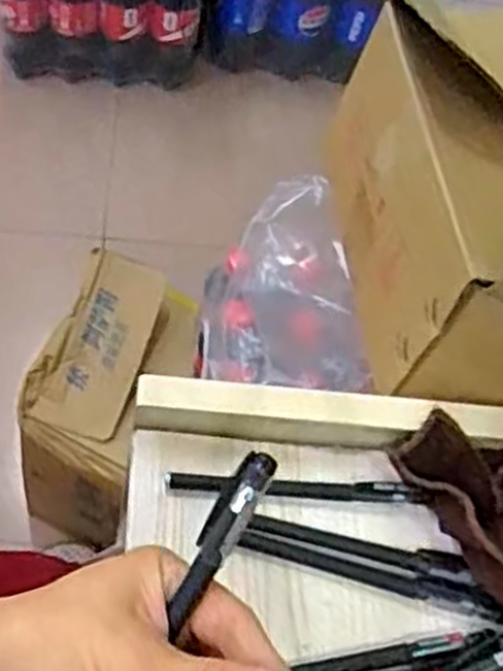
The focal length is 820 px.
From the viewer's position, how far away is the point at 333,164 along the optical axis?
21.97 inches

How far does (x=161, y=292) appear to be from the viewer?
892 mm

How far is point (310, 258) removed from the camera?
1.967ft

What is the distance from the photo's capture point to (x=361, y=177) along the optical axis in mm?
520

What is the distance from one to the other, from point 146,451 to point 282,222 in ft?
0.79

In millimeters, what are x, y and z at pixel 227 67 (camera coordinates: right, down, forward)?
(-43, -469, 1400)

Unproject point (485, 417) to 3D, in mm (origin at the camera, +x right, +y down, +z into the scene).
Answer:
(122, 41, 474)

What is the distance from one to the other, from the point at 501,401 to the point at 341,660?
0.16 meters

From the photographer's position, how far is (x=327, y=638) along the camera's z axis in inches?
17.00

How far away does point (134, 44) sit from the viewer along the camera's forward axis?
1.33m

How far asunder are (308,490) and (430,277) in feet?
0.42

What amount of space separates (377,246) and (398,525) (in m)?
0.15

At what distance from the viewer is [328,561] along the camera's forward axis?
0.45 metres

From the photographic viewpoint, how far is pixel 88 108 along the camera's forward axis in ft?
4.56

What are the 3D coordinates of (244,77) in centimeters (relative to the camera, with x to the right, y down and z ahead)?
(-1.3, -45.3, 141.5)

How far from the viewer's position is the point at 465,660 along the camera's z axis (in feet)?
1.41

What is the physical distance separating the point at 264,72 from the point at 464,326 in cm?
108.0
